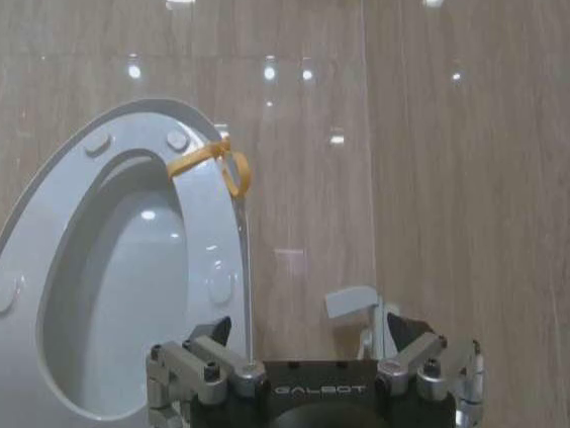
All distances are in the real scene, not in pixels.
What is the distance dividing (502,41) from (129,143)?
0.525 metres

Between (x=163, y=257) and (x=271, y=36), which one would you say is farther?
(x=271, y=36)

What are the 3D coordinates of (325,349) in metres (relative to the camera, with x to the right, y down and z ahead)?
(0.086, 0.212, 0.673)

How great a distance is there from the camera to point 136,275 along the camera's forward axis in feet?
1.789

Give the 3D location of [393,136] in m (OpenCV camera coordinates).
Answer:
(0.205, -0.110, 0.608)

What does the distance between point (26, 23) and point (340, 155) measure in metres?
0.806

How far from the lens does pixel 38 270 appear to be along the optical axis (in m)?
0.474

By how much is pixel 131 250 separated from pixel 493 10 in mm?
559

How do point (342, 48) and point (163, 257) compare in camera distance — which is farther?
point (342, 48)

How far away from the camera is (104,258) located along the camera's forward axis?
549 mm

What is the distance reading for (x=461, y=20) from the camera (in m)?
0.376

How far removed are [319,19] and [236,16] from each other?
0.212 m

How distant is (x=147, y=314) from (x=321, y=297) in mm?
345

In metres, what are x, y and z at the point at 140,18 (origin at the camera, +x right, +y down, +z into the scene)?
(-0.362, -0.369, 0.843)

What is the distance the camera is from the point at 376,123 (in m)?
0.714

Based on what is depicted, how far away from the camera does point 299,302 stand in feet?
2.268

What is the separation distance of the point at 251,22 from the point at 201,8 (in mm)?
132

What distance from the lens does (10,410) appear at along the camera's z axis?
0.434m

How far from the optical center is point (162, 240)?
55.9cm

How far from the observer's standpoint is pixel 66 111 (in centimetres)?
78.5
